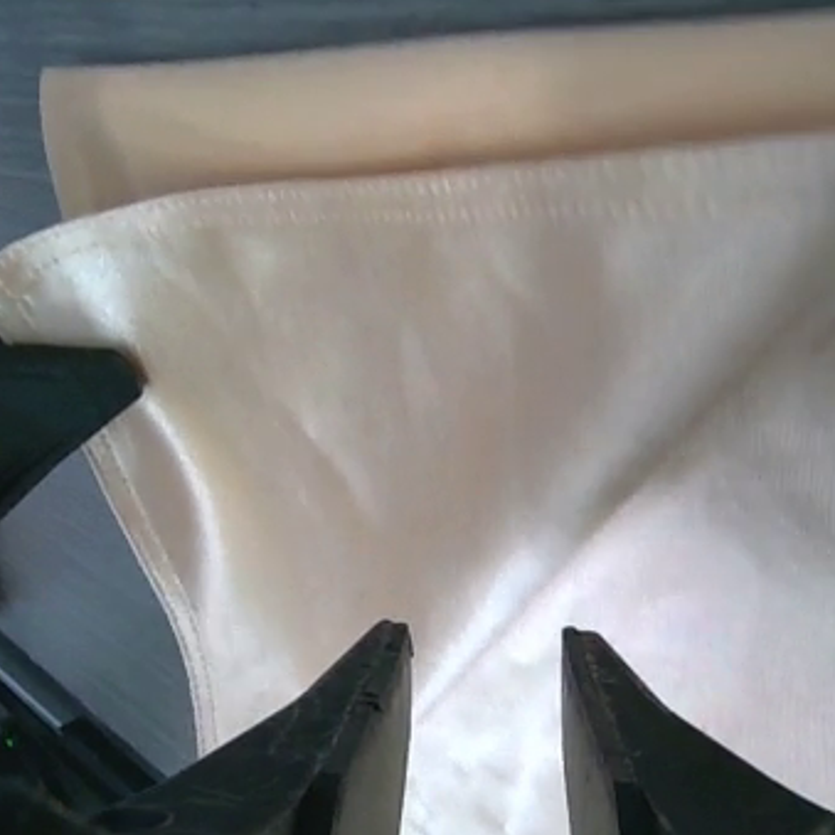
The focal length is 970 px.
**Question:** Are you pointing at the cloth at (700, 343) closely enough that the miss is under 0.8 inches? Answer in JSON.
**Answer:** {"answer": false}

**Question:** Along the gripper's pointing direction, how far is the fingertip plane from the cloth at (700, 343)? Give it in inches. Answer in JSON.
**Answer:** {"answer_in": 1.6}

